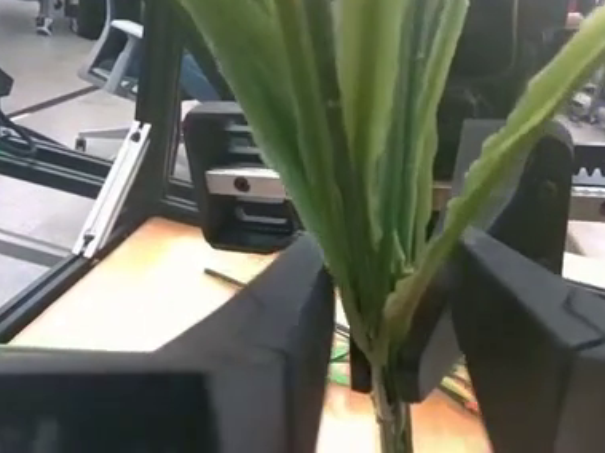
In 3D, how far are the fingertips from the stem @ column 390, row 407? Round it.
roughly 3 centimetres
